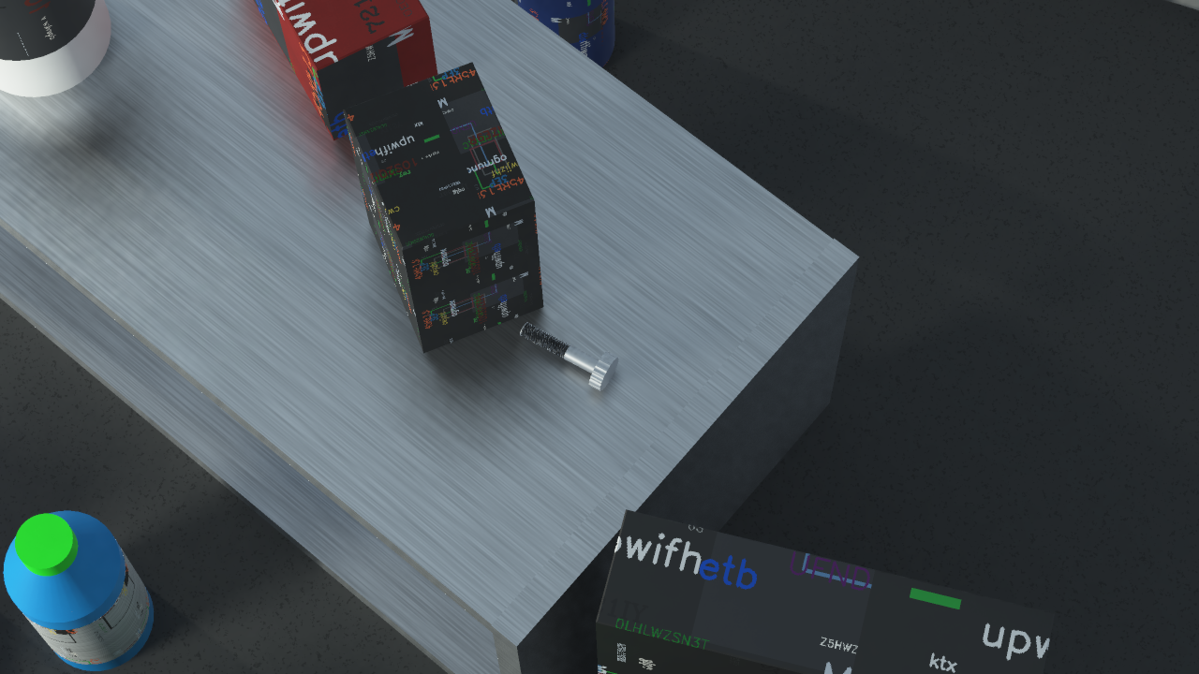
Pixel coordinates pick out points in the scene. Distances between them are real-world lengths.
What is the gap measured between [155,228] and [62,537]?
16.7cm

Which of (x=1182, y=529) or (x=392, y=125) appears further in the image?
(x=1182, y=529)

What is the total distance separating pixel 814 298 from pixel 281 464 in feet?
1.160

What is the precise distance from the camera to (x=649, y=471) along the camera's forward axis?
1.235 m

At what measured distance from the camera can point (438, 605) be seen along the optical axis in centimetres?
141.2

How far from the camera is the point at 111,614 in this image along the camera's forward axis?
4.425ft

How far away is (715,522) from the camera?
141.8cm

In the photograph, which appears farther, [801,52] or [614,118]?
[801,52]

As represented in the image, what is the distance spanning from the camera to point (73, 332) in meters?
1.478

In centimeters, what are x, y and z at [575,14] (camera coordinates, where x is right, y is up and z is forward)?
(-1.4, 19.0, 147.2)

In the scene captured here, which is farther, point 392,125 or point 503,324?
point 503,324

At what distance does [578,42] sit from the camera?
1.504 meters

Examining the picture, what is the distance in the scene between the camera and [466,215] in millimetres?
1149

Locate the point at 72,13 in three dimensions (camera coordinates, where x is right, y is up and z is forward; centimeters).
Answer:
(-26.7, 16.4, 127.0)

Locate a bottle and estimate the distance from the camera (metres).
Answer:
[79, 590], 1.315 metres

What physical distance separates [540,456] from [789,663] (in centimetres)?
18.4

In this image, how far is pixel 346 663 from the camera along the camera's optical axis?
4.648ft

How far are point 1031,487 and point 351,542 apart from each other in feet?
1.290
